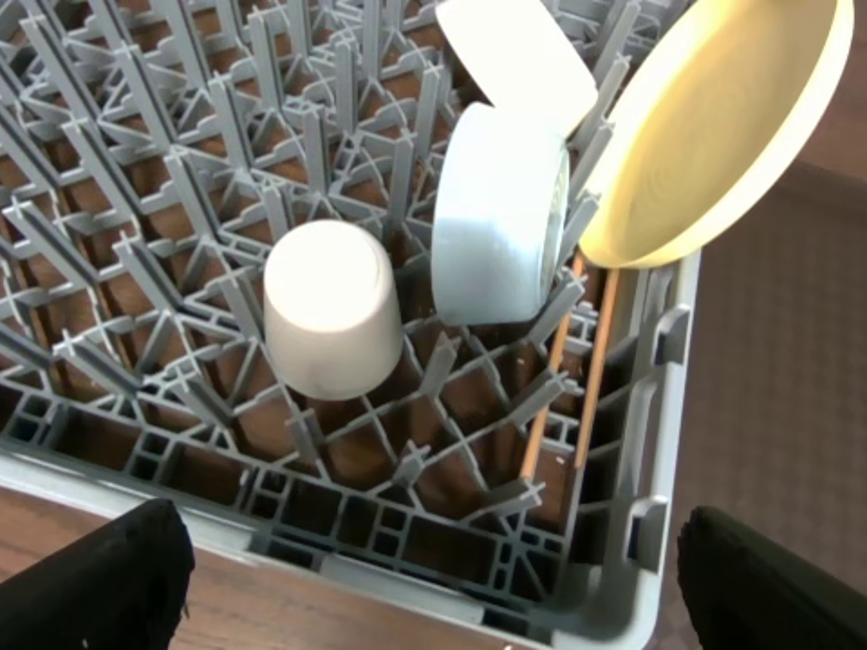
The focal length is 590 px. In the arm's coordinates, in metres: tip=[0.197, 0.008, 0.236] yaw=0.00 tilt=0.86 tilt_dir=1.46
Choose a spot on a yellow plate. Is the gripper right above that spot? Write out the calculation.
Yellow plate: pixel (721, 107)
Where the gripper would land: (373, 557)
Error right in the image ≈ 0.180 m
Error up in the image ≈ 0.237 m
Image right, in the arm's axes = (cos(yaw), sin(yaw)) = (cos(0.00), sin(0.00)) = (1.000, 0.000)
Image up, in the arm's axes = (-sin(yaw), cos(yaw)) = (0.000, 1.000)
Move = error right × image right + error up × image up = 0.180 × (1.000, 0.000) + 0.237 × (0.000, 1.000) = (0.180, 0.237) m
Target = tip + move = (0.197, 0.008) + (0.180, 0.237) = (0.377, 0.245) m
Distance to move = √(0.180² + 0.237²) = 0.298 m
Lined up (within 0.02 m)? 0.298 ≥ 0.02, so no
